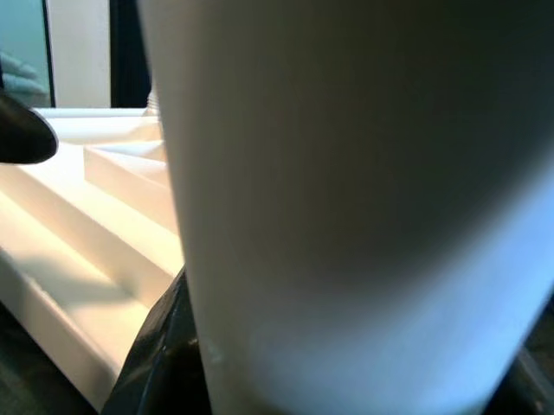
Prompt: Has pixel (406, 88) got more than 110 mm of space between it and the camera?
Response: No.

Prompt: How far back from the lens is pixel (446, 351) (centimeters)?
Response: 6 cm.

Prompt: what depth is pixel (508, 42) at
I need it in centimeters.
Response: 4 cm.

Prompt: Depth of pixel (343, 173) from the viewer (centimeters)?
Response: 5 cm.

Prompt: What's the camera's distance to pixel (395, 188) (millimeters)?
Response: 51 mm.

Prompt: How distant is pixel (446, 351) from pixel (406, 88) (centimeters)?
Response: 5 cm.

